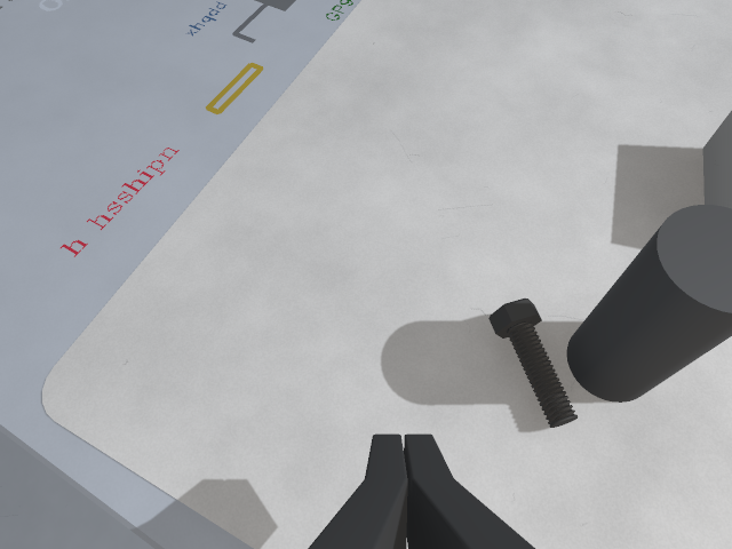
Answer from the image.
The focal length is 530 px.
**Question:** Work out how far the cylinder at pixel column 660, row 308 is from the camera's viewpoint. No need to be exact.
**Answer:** Depth: 0.13m.

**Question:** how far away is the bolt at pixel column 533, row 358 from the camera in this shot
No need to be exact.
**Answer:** It's about 0.18m away.

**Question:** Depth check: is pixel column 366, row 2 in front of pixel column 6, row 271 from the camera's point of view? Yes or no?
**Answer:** No

